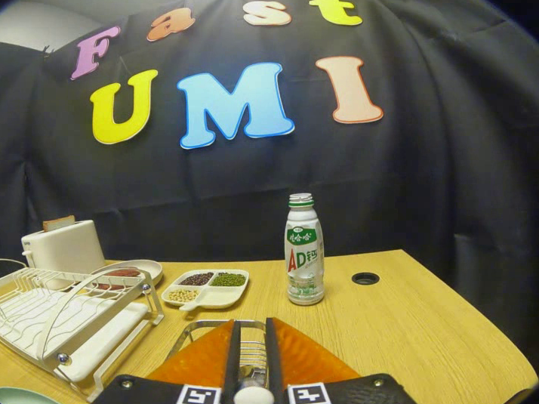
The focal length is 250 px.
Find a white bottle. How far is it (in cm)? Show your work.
Location: (304, 230)
Opposite edges: (285, 250), (323, 247)
Size in the image = √((323 - 285)² + (250 - 247)²) = 38 px
Actual size ≈ 5.8 cm
Depth = focal length · actual size / size in the image = 250 · 5.8 / 38 = 38.2 cm
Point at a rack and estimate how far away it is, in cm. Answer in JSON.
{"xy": [66, 319], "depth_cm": 30.7}
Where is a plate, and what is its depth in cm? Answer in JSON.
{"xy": [217, 296], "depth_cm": 42.1}
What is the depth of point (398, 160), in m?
0.635
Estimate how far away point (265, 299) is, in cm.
41.7
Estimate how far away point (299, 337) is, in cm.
11.5
